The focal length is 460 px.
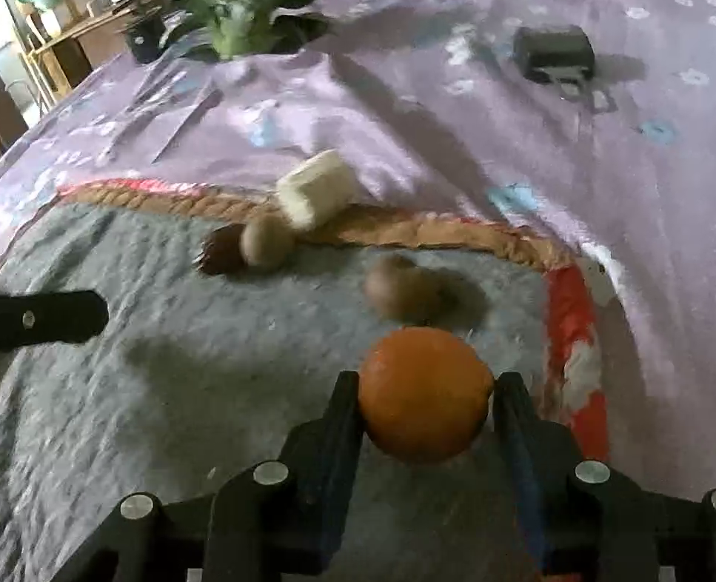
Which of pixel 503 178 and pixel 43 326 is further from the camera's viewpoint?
pixel 503 178

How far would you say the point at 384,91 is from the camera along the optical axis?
0.28 meters

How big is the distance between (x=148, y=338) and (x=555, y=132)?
22.9cm

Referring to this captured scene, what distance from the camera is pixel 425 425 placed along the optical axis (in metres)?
0.10

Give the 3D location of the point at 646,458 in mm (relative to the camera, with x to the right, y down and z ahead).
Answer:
(86, 53, 113)

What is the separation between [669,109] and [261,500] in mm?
280

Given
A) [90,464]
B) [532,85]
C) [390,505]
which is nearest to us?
[390,505]

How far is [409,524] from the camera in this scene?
122 millimetres

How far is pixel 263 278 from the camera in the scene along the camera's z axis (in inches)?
7.71

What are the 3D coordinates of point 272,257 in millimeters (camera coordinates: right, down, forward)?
(-36, -14, 188)

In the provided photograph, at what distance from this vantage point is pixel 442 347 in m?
0.11

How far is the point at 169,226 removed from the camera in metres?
0.24

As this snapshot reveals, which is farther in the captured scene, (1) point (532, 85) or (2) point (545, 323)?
(1) point (532, 85)

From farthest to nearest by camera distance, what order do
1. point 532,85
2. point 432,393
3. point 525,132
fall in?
point 532,85 > point 525,132 > point 432,393

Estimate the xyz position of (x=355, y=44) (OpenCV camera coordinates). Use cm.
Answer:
(-0.7, -20.9, 35.0)

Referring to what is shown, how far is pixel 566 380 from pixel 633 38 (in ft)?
1.00

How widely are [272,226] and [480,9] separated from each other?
12.55 inches

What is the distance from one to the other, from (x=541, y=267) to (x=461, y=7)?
340mm

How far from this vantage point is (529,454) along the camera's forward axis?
3.22 inches

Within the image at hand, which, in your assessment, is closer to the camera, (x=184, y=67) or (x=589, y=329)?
(x=589, y=329)

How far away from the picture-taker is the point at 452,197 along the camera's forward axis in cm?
19.5

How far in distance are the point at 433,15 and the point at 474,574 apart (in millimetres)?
420

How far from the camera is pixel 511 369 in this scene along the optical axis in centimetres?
13.9
